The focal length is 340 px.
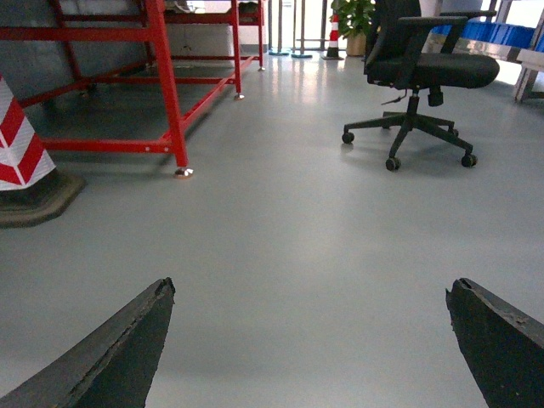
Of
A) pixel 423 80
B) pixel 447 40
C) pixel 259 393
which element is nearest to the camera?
pixel 259 393

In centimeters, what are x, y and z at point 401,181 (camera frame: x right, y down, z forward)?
(52.8, -13.0, 144.9)

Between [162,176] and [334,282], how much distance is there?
0.925m

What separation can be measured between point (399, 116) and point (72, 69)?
245.8 cm

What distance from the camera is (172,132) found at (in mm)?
1373

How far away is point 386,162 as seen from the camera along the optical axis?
1571mm

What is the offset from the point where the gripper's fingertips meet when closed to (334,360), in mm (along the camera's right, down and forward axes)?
(112, 296, 625)

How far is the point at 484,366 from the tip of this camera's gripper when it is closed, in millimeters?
48

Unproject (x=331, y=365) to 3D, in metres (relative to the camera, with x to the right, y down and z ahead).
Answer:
(0.114, 0.324, 0.717)

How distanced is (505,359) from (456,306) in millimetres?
20

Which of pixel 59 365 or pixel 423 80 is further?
pixel 423 80

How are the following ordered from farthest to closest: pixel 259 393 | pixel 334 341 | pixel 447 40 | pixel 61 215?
pixel 447 40 → pixel 61 215 → pixel 334 341 → pixel 259 393

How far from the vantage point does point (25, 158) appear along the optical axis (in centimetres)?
117.7

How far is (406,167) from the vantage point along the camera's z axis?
5.191 ft

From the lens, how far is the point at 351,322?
810 mm

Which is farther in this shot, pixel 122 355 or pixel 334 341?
pixel 334 341

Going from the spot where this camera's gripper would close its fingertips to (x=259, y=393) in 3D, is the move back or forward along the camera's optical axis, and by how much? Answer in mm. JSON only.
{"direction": "forward", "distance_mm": 564}

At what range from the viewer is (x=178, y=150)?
141.5 centimetres

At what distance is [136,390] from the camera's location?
83 millimetres

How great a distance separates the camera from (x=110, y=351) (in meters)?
0.073

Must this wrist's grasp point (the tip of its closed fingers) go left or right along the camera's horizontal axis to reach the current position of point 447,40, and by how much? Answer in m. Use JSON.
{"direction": "right", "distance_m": 0.863}

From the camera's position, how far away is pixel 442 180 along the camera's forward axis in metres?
1.459

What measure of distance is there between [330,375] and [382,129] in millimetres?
1665

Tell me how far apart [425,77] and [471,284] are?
1.530 metres

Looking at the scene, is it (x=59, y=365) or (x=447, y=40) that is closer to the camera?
(x=59, y=365)

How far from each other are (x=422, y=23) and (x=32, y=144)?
1.505m

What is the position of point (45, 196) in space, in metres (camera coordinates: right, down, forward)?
(-0.852, -0.056, 1.242)
